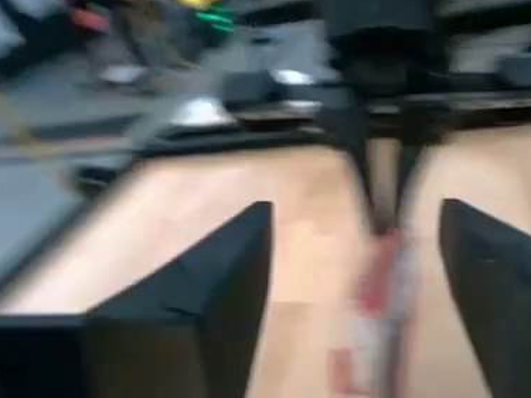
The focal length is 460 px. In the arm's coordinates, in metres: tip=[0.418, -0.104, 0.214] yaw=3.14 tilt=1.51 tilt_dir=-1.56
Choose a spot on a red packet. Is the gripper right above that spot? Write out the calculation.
Red packet: pixel (383, 300)
Spot straight below the gripper: below the picture
Gap right in the picture ≈ 0.000 m
Gap up in the picture ≈ 0.055 m
Picture right, in the arm's axes = (cos(yaw), sin(yaw)) = (cos(3.14), sin(3.14)) = (-1.000, 0.002)
Picture up, in the arm's axes = (-sin(yaw), cos(yaw)) = (-0.002, -1.000)
Move = gap right * picture right + gap up * picture up = 0.000 * (-1.000, 0.002) + 0.055 * (-0.002, -1.000) = (0.000, -0.055) m
New position = tip + move = (0.418, -0.104) + (0.000, -0.055) = (0.418, -0.159) m
Distance to move = sqrt(0.000^2 + (-0.055)^2) = 0.055 m
Lined up (within 0.02 m)? 0.055 >= 0.02, so no
